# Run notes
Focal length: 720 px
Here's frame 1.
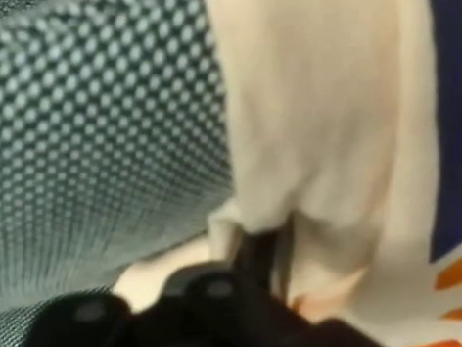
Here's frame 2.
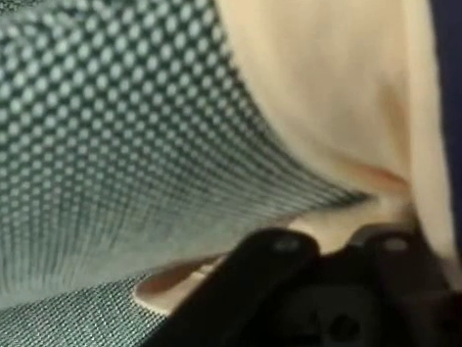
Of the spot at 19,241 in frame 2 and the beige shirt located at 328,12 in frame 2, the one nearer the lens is the beige shirt located at 328,12 in frame 2.
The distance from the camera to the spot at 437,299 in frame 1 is 13.9 cm.
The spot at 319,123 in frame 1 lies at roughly 10.2 cm from the camera.
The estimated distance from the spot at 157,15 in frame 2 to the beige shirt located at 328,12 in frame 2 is 2.4 cm.
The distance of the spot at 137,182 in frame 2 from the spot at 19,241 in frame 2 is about 2.7 cm.
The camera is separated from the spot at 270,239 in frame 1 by 12.8 cm.
